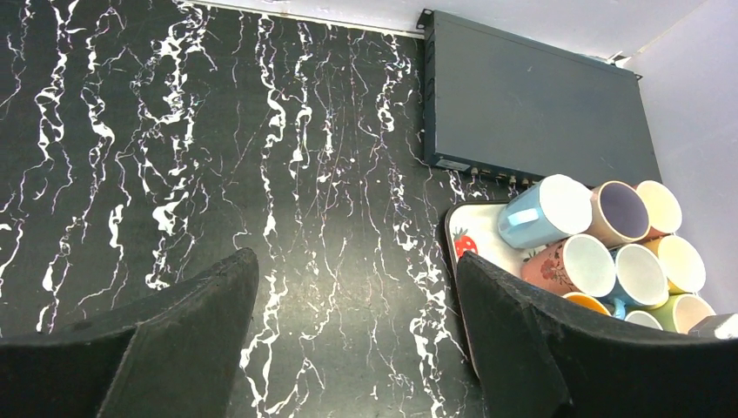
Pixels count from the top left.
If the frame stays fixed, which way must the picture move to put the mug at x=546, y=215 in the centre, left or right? Left.
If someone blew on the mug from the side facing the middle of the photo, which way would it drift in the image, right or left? Right.
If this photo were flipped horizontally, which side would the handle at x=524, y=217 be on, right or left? Left.
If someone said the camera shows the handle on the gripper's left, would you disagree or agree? Disagree.
